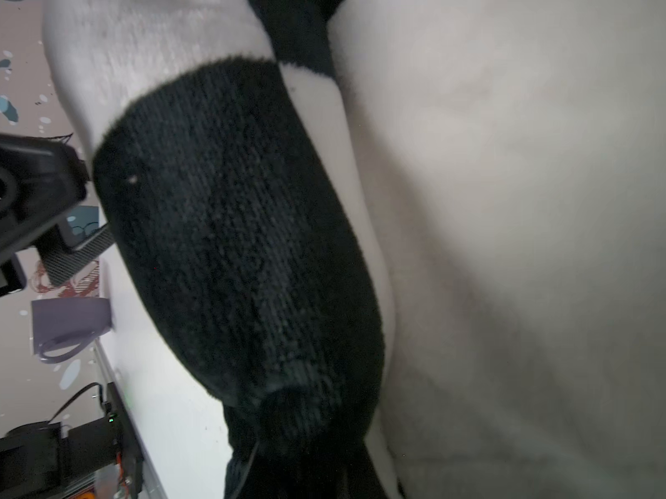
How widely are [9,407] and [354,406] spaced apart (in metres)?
0.88

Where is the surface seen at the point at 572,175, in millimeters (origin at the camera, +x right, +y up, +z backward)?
(51, 15, -65)

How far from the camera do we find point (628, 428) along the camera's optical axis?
2.70 inches

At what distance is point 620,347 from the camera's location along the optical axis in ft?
0.22

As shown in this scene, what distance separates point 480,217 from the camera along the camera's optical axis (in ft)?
0.25

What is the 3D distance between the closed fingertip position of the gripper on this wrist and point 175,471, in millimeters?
277

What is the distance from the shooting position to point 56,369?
58.4 centimetres

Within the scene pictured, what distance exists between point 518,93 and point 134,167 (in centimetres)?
9.6

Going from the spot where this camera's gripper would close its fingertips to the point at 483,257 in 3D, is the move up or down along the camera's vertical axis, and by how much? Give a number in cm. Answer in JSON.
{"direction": "up", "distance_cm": 4.8}

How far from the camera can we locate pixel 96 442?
1.200 feet

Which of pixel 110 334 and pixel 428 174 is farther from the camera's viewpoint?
pixel 110 334

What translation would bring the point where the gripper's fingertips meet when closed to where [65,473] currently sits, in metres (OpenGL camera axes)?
(-0.340, -0.222, -0.239)

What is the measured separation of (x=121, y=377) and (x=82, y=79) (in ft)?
1.71

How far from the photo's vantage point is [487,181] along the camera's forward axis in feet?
0.24

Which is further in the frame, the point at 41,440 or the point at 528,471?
the point at 41,440

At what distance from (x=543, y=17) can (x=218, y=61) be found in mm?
77

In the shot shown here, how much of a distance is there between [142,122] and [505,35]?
91mm

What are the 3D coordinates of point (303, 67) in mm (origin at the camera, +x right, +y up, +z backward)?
(-10, 54, -88)

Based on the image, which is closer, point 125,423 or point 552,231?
point 552,231

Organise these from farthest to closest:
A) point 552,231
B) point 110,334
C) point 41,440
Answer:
point 110,334 → point 41,440 → point 552,231

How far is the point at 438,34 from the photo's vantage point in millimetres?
80

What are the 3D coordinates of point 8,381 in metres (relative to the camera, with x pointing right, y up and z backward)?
(-0.682, -0.260, -0.528)

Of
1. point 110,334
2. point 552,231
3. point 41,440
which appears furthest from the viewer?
point 110,334

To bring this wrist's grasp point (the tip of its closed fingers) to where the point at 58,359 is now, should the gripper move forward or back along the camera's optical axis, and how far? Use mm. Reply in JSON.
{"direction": "forward", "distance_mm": 300}

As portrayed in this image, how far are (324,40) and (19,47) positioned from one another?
2.375 feet

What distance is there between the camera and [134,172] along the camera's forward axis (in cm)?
6.9

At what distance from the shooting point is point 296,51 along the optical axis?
88 millimetres
